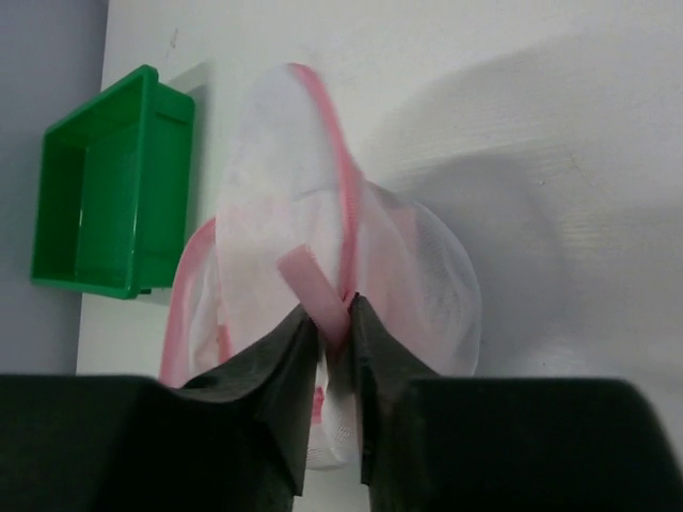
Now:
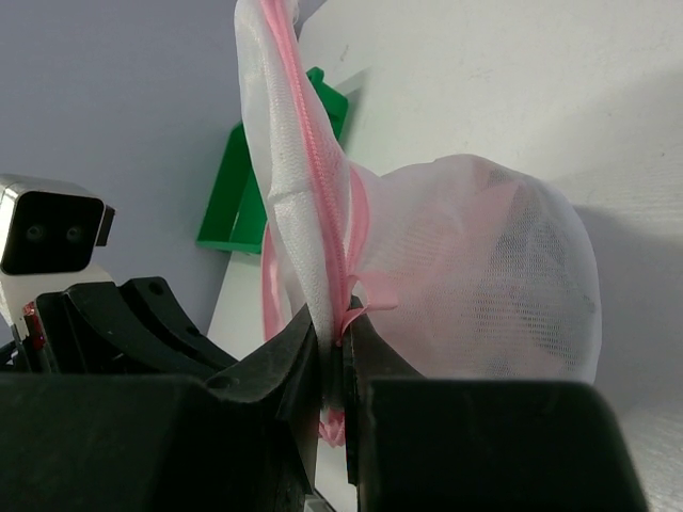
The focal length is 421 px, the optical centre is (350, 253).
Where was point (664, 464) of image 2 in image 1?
hidden
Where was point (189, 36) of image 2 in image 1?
out of view
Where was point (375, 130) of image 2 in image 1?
[234, 138]
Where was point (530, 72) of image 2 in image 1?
[400, 81]
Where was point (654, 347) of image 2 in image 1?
[568, 370]
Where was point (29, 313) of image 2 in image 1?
out of view
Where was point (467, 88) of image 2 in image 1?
[334, 94]
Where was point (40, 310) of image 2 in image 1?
out of view
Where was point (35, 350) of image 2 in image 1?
out of view
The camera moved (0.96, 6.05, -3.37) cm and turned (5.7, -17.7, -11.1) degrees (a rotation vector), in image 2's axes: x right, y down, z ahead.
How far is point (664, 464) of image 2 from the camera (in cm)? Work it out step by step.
In image 1: hidden, so can't triangulate
Depth by eye: about 18.1 cm
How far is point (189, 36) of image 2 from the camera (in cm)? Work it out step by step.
In image 1: out of view, so can't triangulate
Depth by eye: about 78.5 cm
